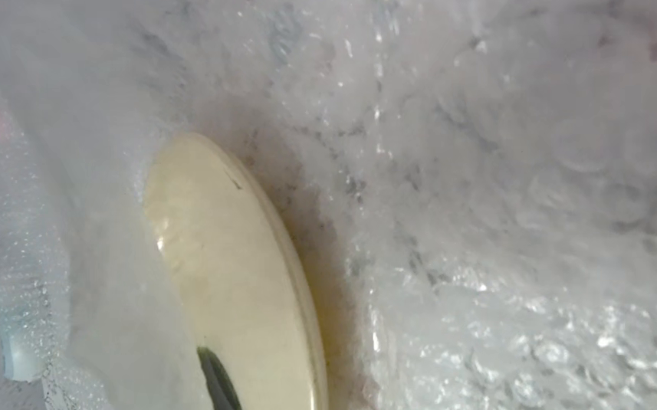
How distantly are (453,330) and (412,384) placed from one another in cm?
2.7

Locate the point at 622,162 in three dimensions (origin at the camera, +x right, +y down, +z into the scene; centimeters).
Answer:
(5.8, -0.8, 9.1)

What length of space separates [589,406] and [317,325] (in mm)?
100

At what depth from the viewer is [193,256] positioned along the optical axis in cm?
27.2

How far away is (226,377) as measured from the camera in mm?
265

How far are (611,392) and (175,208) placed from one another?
218 mm

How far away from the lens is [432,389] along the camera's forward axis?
0.496ft

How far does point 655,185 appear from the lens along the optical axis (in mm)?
86

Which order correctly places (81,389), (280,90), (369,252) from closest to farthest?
1. (369,252)
2. (280,90)
3. (81,389)

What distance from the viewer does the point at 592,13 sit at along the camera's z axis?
0.300ft

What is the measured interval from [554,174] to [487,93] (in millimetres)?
25

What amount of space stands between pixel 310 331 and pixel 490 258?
79 mm

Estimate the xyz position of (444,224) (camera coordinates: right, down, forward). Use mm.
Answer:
(32, 5, 137)

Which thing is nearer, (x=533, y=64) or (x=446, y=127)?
(x=533, y=64)

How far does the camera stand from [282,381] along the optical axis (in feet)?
0.712

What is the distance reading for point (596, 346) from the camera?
0.339ft

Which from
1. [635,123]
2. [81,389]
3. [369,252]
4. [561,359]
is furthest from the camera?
[81,389]

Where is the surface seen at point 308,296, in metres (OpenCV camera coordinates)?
(-0.005, 0.029, 0.189)

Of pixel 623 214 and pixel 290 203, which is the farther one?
pixel 290 203

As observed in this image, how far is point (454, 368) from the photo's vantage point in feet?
0.466

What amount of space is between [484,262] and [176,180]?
0.174 metres

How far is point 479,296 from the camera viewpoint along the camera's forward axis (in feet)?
0.426
